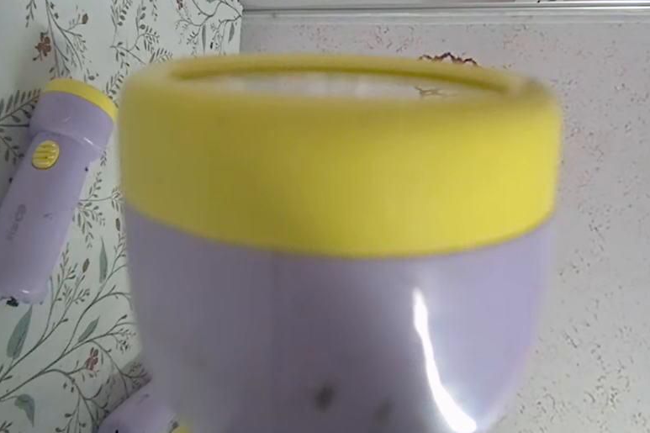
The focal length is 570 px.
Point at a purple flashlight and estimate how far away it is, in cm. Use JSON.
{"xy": [74, 116], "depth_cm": 32.1}
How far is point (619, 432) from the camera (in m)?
0.68
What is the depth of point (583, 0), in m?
0.71
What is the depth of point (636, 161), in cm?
70.8
